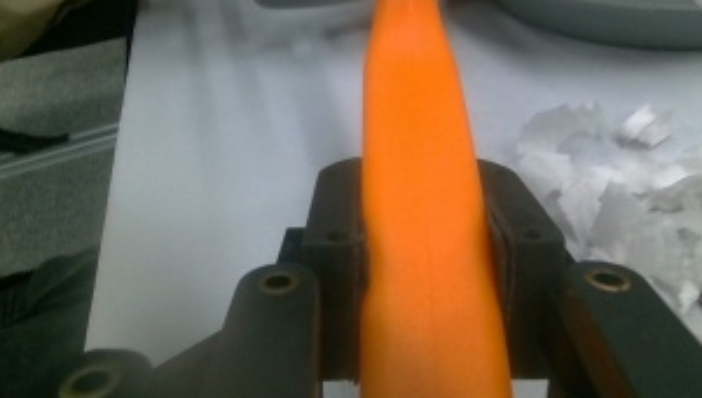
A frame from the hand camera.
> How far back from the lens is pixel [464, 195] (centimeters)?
approx. 8.3 cm
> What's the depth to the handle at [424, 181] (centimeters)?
approx. 8.4 cm
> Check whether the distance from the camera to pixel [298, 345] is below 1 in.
no
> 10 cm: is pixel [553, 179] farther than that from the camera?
yes
